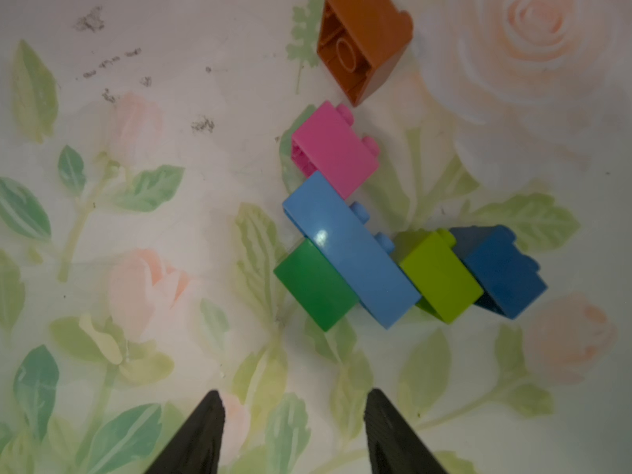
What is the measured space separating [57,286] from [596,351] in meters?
0.30

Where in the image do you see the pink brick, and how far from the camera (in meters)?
[331, 147], 0.112 meters

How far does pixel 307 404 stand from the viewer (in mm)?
145

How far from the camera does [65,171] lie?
0.415 ft

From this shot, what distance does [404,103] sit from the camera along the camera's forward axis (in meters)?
0.14

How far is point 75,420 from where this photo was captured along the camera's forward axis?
0.13 meters

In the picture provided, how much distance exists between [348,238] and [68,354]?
159 mm

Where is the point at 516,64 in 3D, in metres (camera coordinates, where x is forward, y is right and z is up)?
(0.150, 0.103, 0.083)

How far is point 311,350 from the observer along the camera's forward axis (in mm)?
144

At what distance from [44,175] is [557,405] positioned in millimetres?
304

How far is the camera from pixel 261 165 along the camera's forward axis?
13.7cm

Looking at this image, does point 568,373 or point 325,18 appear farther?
point 568,373

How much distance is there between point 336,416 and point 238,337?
0.226 feet

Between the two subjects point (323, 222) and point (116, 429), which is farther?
point (116, 429)

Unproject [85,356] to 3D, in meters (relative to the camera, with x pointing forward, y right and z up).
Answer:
(0.131, -0.125, -0.060)

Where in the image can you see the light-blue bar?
(348, 251)

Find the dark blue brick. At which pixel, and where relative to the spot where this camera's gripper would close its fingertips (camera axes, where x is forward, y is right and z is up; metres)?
[504, 270], offset (0.027, 0.087, 0.041)

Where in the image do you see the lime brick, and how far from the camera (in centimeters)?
(439,273), 11.8 centimeters

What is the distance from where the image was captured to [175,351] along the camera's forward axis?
136 millimetres

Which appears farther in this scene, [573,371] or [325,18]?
[573,371]

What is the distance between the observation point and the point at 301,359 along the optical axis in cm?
14.4
